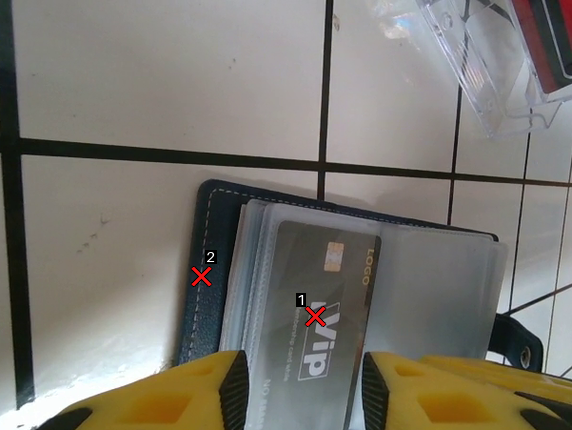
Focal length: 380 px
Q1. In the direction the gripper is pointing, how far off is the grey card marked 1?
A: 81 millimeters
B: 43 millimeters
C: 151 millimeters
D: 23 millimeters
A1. B

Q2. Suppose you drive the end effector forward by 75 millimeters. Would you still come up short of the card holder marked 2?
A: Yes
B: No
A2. B

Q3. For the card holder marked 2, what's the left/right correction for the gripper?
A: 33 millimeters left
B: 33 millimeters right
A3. A

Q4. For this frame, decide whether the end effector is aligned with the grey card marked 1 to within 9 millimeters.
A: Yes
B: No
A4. B

